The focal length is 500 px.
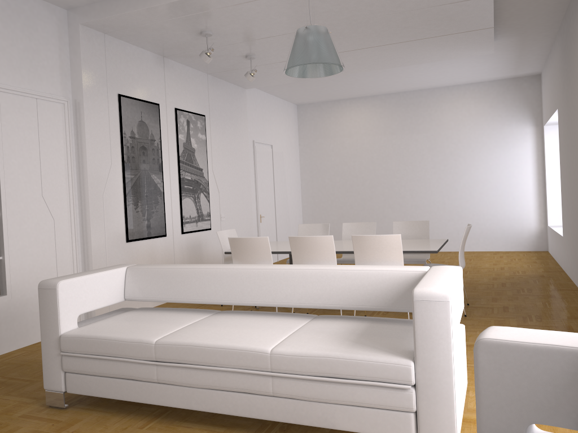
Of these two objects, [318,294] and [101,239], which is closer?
[318,294]

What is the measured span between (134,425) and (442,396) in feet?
5.97

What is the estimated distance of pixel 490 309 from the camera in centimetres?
542

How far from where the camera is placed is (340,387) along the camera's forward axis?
8.26ft

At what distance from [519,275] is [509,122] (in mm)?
4044

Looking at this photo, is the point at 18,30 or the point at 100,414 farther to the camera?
the point at 18,30

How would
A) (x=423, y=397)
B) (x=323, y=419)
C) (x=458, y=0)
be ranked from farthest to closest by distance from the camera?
1. (x=458, y=0)
2. (x=323, y=419)
3. (x=423, y=397)

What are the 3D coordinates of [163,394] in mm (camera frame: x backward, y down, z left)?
(-2946, 1113, 736)

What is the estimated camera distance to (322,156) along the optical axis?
459 inches

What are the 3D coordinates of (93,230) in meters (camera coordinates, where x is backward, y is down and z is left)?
(-5.51, 0.27, 2.15)

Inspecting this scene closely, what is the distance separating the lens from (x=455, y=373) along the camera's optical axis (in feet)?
7.61

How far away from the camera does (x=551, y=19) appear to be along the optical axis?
21.7 ft

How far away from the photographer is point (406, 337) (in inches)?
108

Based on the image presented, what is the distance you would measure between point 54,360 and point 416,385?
2.32 m

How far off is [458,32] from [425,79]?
11.1 feet

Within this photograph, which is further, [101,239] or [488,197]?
[488,197]

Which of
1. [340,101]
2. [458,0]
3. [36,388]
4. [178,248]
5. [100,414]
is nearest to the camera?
[100,414]

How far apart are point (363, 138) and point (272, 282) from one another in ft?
27.5

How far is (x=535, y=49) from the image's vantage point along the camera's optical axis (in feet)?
26.5

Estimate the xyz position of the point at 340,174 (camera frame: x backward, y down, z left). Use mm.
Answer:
(-11510, -726, -1188)

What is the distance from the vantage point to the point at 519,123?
1006 centimetres

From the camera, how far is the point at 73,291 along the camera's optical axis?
3350 mm

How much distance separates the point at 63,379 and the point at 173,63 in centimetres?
491
